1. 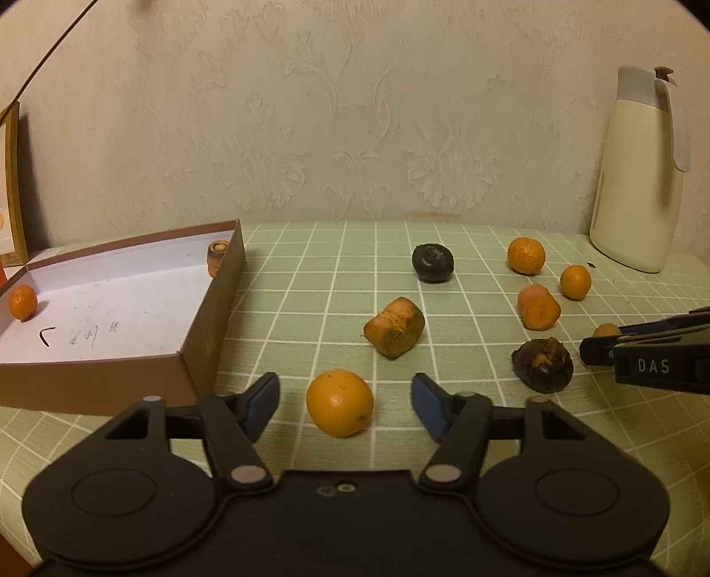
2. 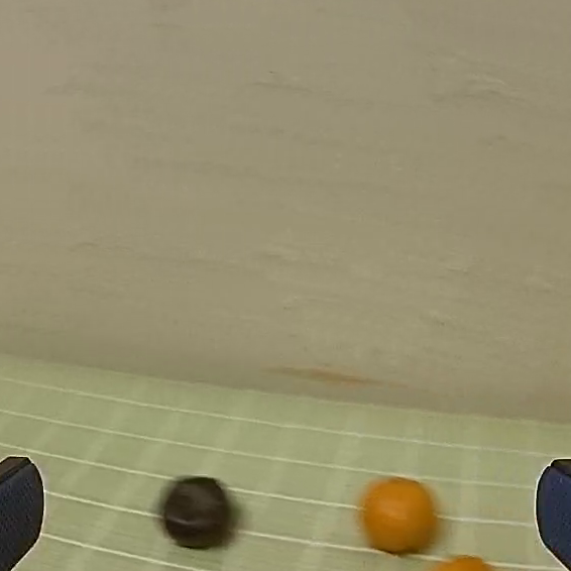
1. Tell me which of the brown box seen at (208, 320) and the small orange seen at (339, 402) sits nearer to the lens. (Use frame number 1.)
small orange
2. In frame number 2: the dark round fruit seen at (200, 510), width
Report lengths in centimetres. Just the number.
4.2
